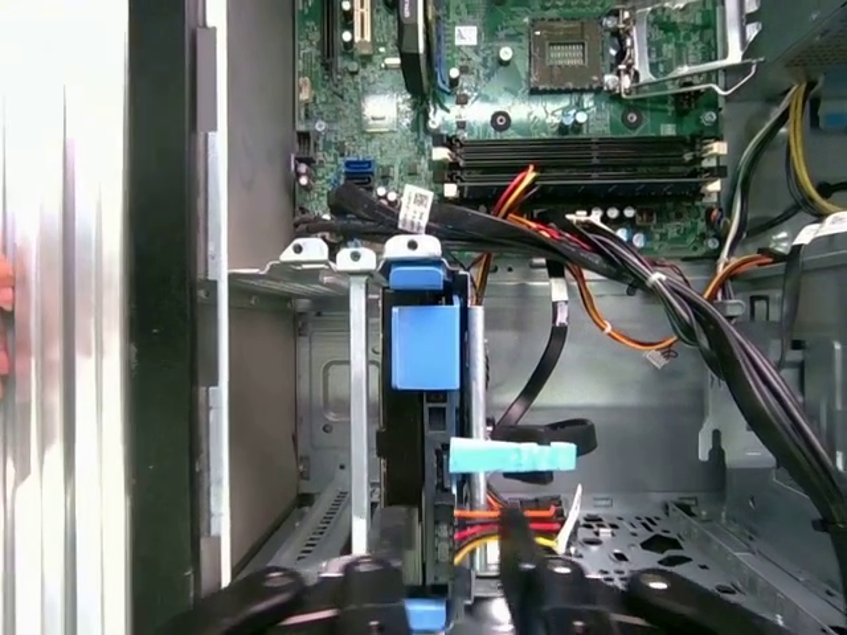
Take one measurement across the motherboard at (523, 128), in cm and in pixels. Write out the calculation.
Actual size ≈ 24.3 cm
Edges: (298, 128), (720, 128)
Apparent size = 720 - 298 = 422 px
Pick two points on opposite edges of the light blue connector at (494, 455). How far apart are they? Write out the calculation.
Actual size ≈ 3.3 cm
Edges: (450, 455), (576, 455)
Apparent size = 576 - 450 = 126 px
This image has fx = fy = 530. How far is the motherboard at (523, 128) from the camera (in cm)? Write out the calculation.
Depth = focal length · actual size / apparent size = 530 · 24.3 / 422 = 30.5 cm
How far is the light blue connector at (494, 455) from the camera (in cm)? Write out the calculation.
Depth = focal length · actual size / apparent size = 530 · 3.3 / 126 = 13.9 cm
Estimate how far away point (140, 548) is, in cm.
15.0
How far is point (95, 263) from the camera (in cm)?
33.0
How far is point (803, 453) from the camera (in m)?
0.186
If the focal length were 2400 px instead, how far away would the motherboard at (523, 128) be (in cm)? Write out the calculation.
Depth = focal length · actual size / apparent size = 2400 · 24.3 / 422 = 138.2 cm
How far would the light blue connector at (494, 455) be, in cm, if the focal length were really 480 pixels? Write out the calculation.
Depth = focal length · actual size / apparent size = 480 · 3.3 / 126 = 12.6 cm
